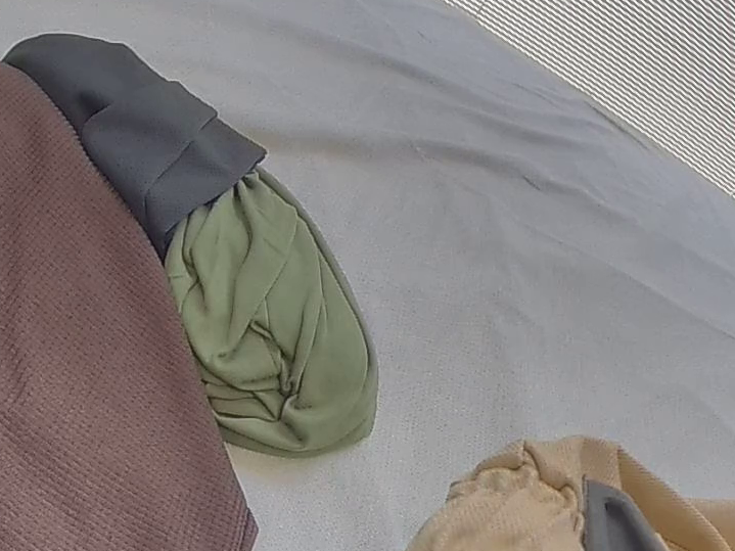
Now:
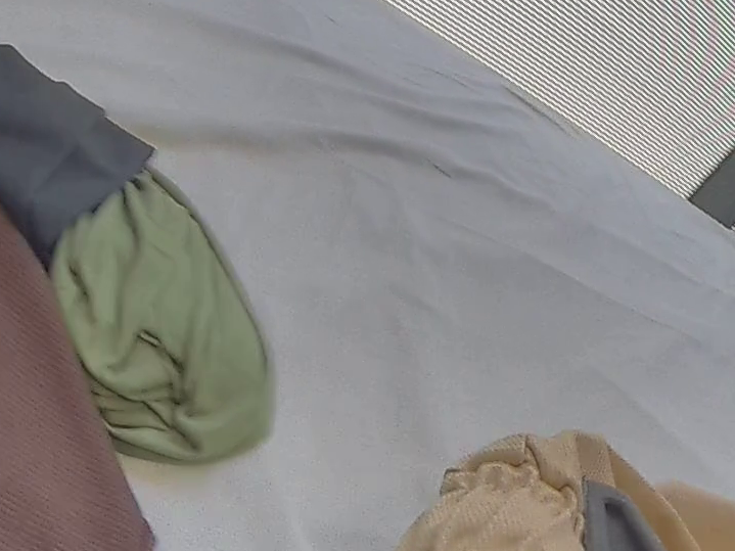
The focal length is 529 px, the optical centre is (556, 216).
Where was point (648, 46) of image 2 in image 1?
[728, 65]
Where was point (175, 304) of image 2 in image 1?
[285, 298]
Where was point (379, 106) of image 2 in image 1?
[470, 120]
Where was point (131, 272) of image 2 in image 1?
[244, 265]
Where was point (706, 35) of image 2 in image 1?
out of view
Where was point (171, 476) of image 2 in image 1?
[276, 467]
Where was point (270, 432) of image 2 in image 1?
[371, 429]
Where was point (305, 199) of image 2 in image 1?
[404, 205]
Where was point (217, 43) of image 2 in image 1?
[315, 54]
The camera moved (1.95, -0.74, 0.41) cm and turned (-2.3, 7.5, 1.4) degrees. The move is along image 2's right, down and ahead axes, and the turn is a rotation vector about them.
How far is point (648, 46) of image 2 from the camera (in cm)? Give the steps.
Same point in image 1: (728, 65)
Lens distortion: too large to triangulate
Estimated depth ≈ 128.3 cm
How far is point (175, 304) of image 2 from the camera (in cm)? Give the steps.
Same point in image 1: (285, 298)
Lens distortion: too large to triangulate
Estimated depth ≈ 20.3 cm
